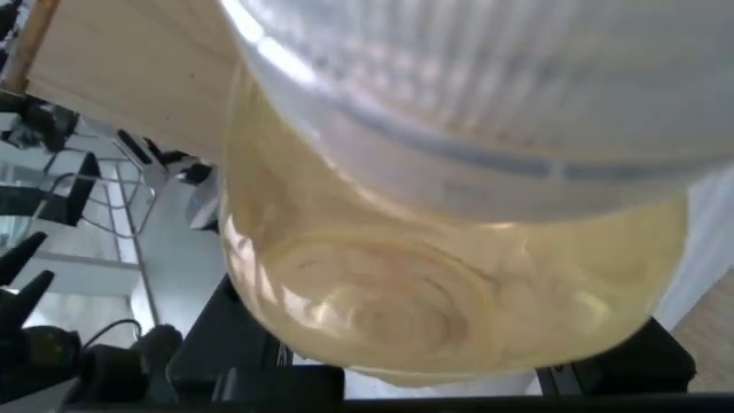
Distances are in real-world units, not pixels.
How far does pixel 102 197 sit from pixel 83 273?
0.842 m

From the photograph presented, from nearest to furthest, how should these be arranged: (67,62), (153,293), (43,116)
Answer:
(67,62) → (43,116) → (153,293)

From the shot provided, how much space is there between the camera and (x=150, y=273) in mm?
2317

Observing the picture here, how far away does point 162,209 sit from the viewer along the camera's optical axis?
2515 millimetres

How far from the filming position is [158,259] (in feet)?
7.593

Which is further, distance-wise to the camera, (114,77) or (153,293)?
(153,293)

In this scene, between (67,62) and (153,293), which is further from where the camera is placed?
(153,293)

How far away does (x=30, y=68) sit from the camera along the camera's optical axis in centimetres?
38.7

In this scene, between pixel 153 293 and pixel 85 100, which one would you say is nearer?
pixel 85 100

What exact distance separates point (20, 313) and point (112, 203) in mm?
2949

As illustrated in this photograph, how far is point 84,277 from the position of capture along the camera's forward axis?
2.301m

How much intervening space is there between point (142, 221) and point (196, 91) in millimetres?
2535

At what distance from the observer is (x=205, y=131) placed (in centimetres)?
52.8

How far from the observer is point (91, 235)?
2.613 meters

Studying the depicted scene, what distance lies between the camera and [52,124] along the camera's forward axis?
1151 millimetres

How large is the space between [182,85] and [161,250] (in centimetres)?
216.5

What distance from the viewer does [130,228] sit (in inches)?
107.02

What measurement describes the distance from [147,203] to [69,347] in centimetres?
256.4

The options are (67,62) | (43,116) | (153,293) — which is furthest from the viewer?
(153,293)

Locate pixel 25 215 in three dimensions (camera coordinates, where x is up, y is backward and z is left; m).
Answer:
(-0.066, -2.341, 2.134)

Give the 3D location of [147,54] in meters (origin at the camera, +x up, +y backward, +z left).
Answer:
(0.180, -0.447, 0.261)

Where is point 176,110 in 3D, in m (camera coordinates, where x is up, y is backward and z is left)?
(0.124, -0.494, 0.250)

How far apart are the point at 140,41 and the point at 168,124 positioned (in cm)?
10.3
